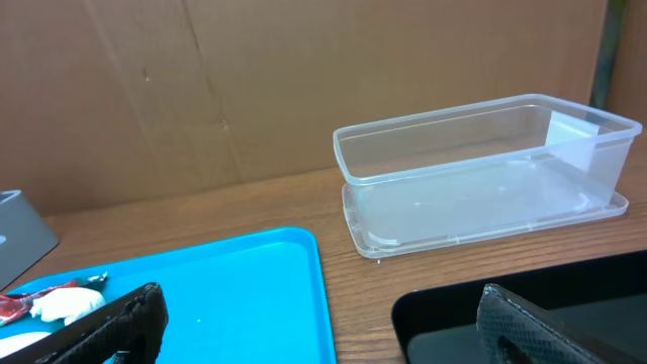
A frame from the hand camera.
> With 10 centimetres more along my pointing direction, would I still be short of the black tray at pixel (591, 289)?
yes
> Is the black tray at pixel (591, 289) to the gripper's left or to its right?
right
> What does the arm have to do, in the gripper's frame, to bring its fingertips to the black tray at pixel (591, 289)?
right by 23.0 centimetres, down by 12.8 centimetres and forward by 14.3 centimetres
